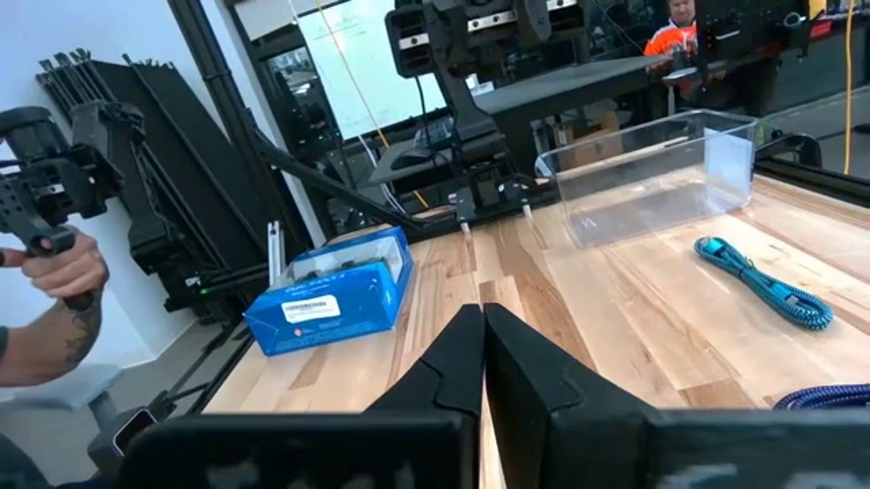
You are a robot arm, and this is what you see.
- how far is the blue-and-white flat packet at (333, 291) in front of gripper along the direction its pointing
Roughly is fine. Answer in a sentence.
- To be level with the blue-and-white flat packet at (333, 291), the gripper must still advance 14 inches.
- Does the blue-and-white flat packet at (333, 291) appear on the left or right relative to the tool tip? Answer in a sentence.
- The lateral correction needed for the blue-and-white flat packet at (333, 291) is to the left.
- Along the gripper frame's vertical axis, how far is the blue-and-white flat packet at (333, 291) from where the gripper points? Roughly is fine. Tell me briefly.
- It's 7 inches down.
